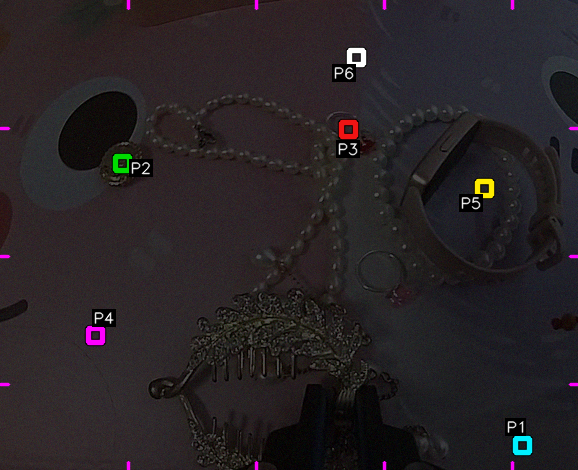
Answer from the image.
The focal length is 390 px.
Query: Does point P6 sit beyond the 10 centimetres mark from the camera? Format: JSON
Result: {"answer": true}
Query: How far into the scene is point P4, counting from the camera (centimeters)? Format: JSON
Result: {"answer_cm": 13.3}
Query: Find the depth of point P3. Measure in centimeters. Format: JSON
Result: {"answer_cm": 15.6}
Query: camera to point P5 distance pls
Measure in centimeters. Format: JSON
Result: {"answer_cm": 14.8}
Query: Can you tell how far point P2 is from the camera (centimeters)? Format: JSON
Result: {"answer_cm": 14.8}
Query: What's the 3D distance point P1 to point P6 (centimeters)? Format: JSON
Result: {"answer_cm": 18.5}
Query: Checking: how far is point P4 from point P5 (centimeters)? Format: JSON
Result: {"answer_cm": 16.7}
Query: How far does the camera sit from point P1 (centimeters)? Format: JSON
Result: {"answer_cm": 11.6}
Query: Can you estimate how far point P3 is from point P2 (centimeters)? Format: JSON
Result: {"answer_cm": 9.3}
